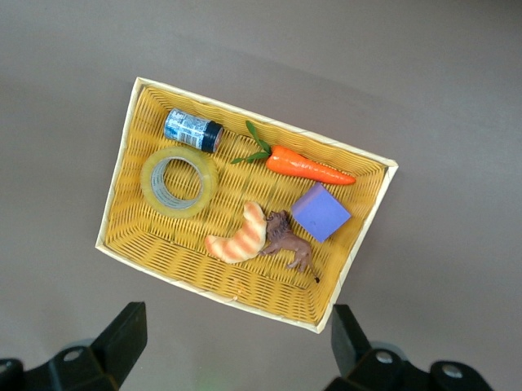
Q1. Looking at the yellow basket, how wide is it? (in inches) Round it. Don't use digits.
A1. Fifteen inches

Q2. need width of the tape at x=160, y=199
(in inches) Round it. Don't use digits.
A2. Five inches

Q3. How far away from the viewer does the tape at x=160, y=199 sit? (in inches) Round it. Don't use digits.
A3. Nineteen inches

